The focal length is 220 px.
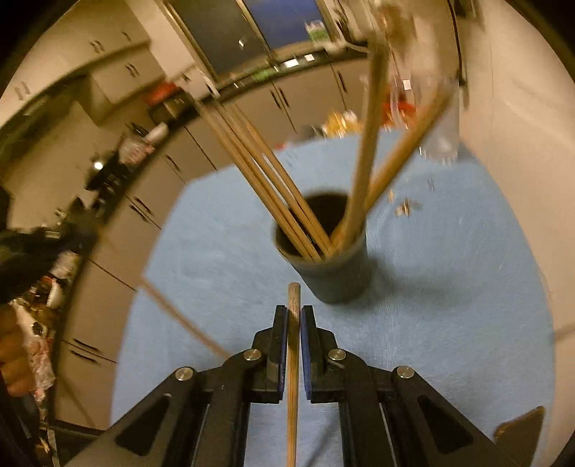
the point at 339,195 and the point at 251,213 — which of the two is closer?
the point at 339,195

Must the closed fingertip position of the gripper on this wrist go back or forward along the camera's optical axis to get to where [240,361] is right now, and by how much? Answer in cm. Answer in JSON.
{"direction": "back", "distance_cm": 5.4}

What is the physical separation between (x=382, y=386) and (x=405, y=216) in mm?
253

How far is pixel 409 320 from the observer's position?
0.198 m

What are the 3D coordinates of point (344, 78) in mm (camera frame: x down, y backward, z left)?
(-1002, -945, -304)

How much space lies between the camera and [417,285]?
21.4 cm

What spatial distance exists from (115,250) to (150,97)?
1.384m

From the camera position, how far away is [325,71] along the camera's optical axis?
92.4 cm

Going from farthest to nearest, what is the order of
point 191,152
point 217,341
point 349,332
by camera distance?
1. point 191,152
2. point 217,341
3. point 349,332

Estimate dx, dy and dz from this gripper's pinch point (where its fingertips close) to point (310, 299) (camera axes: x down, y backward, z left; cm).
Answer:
(1.7, -12.5, -2.1)

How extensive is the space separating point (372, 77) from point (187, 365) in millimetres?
352

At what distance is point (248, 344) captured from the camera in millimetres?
247

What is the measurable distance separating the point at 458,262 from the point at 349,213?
17.4cm

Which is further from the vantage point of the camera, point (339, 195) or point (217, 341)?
point (217, 341)

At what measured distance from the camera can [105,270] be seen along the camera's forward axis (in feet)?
2.462

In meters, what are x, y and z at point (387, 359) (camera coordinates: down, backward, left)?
(0.105, -0.185, -0.095)

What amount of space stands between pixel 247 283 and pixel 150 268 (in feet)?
0.903

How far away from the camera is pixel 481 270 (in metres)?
0.187

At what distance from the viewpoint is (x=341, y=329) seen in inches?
8.68

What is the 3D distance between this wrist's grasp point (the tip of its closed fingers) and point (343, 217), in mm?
113

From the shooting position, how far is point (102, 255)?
0.734 meters

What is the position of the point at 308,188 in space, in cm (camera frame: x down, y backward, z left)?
(-11.0, -36.3, -2.9)

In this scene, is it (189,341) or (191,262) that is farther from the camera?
(191,262)

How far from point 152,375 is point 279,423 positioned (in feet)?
0.751

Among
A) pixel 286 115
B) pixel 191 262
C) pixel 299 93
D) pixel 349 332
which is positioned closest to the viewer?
pixel 349 332

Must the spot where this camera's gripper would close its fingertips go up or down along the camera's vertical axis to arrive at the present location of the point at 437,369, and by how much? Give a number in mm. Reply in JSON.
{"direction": "down", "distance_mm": 76}

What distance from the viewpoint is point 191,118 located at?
1.218 meters
